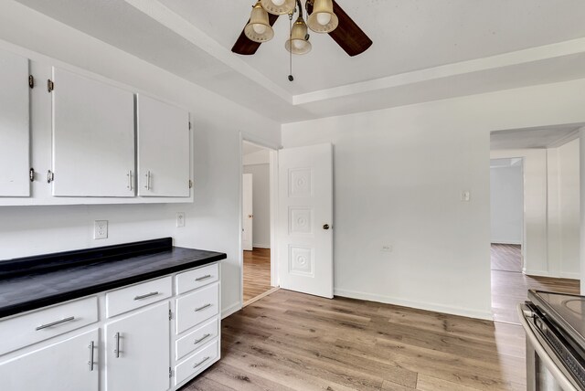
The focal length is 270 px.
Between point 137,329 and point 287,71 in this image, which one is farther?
point 287,71

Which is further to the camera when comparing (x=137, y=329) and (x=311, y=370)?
(x=311, y=370)

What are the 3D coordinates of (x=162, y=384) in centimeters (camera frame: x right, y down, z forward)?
(-79, 115, 164)

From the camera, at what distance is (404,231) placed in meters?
3.23

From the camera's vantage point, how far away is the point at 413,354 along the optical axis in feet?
7.31

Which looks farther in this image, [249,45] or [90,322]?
[249,45]

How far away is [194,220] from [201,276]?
79 centimetres

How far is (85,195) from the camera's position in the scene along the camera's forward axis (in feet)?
5.12

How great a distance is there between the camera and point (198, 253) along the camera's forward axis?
6.84 feet

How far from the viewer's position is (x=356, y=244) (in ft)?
11.5

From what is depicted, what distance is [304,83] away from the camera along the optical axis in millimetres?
2859

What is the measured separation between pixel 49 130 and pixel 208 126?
1.44m

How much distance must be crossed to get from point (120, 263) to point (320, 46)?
7.10ft

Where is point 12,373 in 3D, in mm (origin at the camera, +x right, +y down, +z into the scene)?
(-1112, 706, 1074)

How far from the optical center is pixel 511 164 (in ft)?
24.6

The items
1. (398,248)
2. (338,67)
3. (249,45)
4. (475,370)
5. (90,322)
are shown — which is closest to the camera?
(90,322)

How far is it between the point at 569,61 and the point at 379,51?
154 cm

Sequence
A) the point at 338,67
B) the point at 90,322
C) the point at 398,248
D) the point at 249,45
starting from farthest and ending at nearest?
the point at 398,248 > the point at 338,67 > the point at 249,45 > the point at 90,322

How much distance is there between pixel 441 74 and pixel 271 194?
247cm

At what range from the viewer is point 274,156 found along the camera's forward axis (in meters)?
3.96

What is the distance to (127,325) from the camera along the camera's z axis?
1467mm

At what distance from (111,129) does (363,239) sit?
2.86 metres

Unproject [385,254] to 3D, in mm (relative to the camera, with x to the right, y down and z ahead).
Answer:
(1142, 726, 3332)
